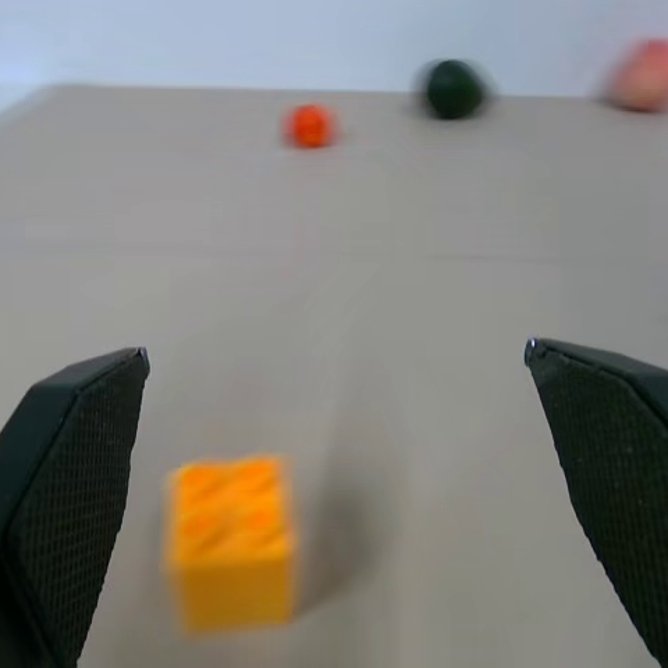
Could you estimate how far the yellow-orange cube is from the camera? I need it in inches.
5.6
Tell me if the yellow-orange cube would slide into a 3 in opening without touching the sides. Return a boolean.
True
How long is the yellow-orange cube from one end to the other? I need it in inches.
1.9
